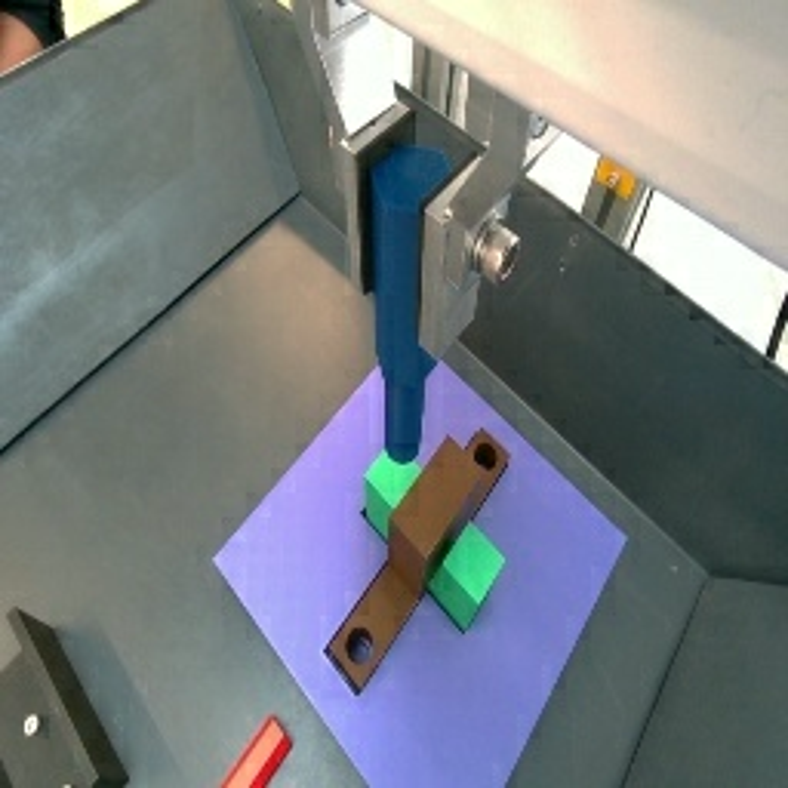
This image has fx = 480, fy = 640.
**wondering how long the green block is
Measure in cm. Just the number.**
5.6

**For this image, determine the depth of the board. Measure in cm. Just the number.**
36.8

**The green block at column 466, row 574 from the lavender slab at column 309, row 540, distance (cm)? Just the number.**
12.8

